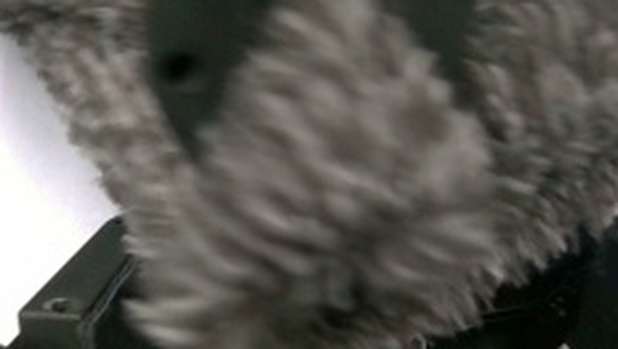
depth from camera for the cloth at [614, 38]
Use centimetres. About 6.0 centimetres.
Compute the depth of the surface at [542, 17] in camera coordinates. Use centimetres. About 6.1 centimetres.
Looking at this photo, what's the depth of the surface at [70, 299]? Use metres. About 0.069 metres.
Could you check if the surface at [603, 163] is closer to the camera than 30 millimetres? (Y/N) N.
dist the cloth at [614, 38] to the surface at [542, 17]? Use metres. About 0.008 metres.
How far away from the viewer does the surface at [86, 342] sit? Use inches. About 2.6 inches.
